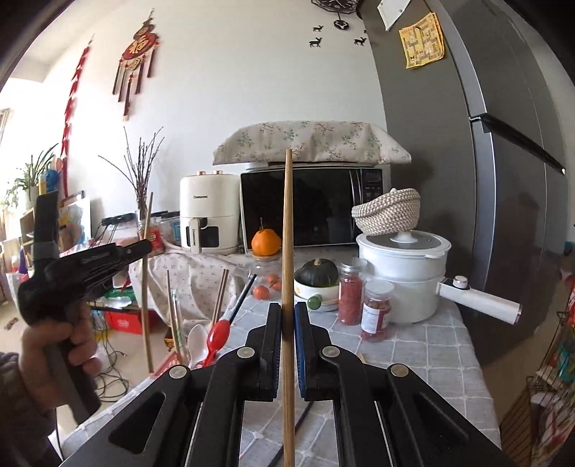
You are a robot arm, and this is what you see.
How far away from the viewer does the spot at (336, 282) sit? I need it in cm. Format: JSON
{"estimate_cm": 54.7}
The spot at (120, 137): less than 40 cm from camera? Format: JSON
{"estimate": false}
What's the distance from my viewpoint to the spot at (279, 267)? I need it in cm. Format: JSON
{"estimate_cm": 62.8}
How far is the spot at (169, 256) from me, looking through this camera? I need it in cm. Format: JSON
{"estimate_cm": 73.6}
Could you tell me how far apart the spot at (120, 137) and the spot at (169, 256) really are? I need it in cm. Format: JSON
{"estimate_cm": 82.3}
Okay, the spot at (136, 117) versus the spot at (439, 103): which one's closer to the camera? Format: JSON
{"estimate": "spot at (439, 103)"}
what is distance of the spot at (421, 246) to the camera
I need it in cm. Format: JSON
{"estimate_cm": 42.5}
